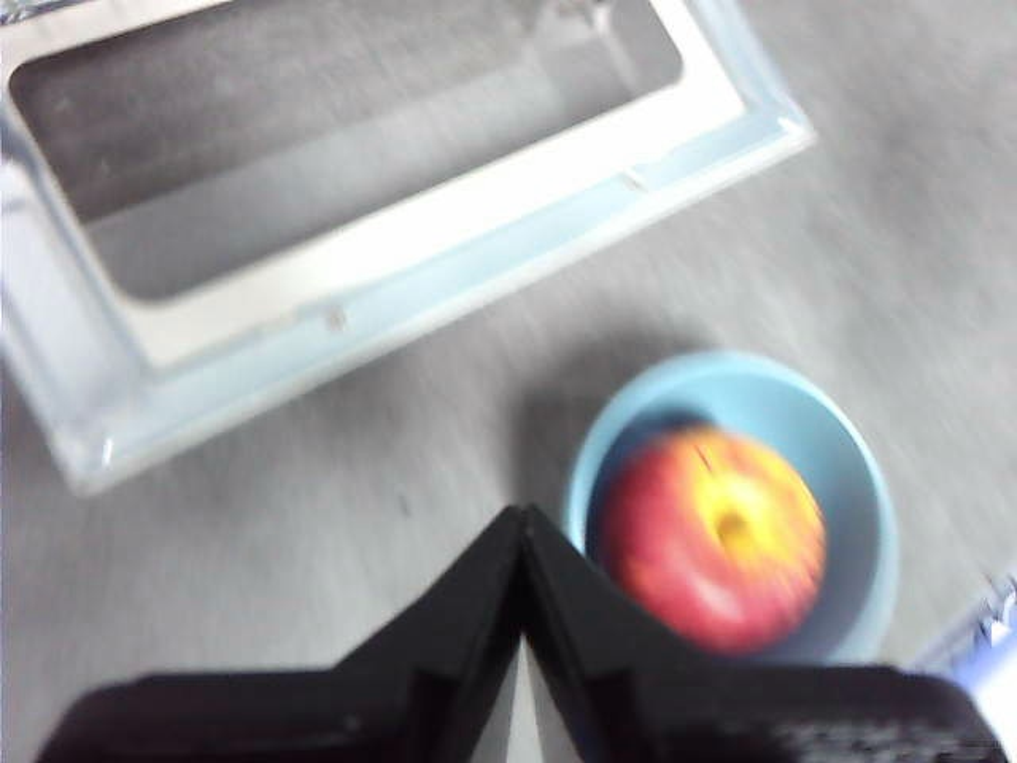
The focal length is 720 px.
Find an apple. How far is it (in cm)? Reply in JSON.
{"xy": [711, 531], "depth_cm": 23.4}
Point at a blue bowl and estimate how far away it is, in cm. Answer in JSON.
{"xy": [750, 396], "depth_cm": 27.4}
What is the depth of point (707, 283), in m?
0.320
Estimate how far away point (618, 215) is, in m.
0.264
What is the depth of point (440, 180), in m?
0.292
